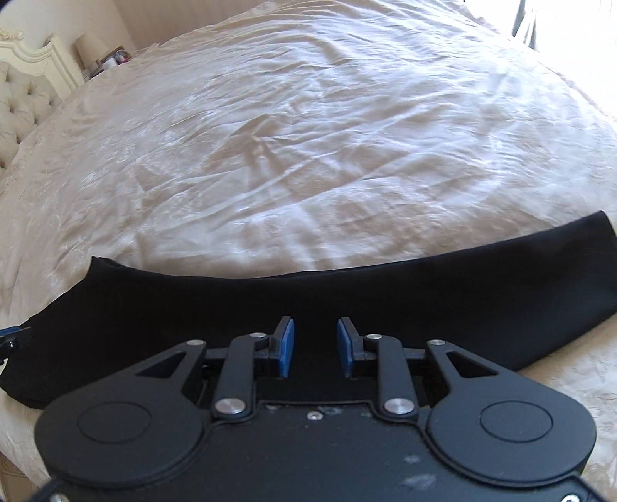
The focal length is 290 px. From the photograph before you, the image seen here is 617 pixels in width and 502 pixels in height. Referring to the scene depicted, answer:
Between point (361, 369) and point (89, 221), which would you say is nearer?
point (361, 369)

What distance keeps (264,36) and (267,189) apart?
0.675 metres

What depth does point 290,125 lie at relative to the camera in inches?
14.33

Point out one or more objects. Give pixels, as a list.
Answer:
- tufted headboard (23,100)

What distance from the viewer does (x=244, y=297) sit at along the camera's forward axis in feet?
0.776

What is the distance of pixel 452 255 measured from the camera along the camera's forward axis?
0.216m

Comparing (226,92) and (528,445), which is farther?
(226,92)

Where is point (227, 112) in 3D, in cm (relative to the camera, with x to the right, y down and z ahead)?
(-15.0, -23.7, 42.0)

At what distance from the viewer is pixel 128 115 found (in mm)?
577

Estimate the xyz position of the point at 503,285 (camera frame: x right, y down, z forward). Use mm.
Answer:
(150, 24, 197)

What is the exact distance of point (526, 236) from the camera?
8.24 inches

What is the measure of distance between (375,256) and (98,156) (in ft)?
2.116

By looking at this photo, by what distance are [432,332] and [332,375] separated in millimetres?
80

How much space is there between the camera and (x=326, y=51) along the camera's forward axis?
48.9 cm

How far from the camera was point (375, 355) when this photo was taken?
9.3 cm

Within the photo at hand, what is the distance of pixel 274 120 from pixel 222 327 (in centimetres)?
28.3

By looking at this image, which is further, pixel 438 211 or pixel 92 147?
pixel 92 147

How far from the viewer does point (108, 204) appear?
14.55 inches
